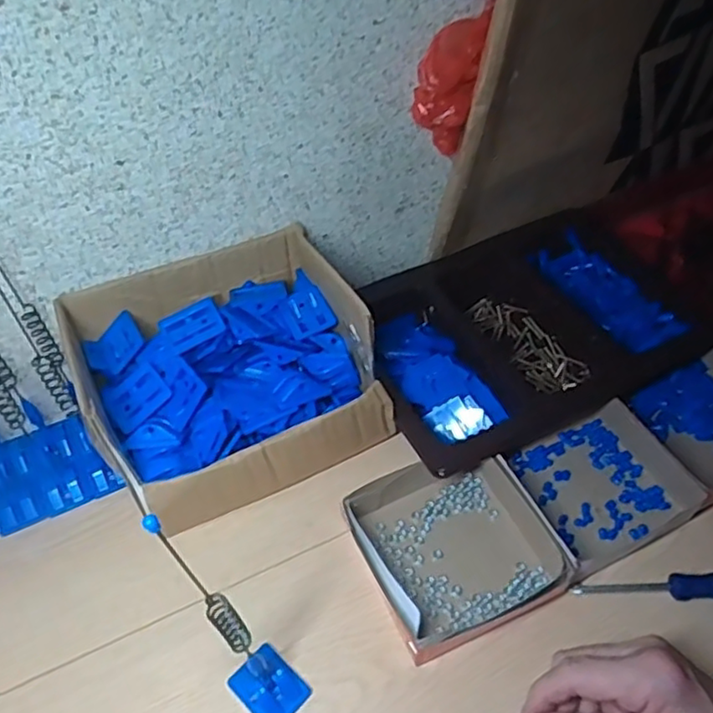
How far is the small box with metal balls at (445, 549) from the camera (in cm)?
47.1
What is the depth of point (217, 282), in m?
0.452
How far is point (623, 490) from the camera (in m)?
0.484
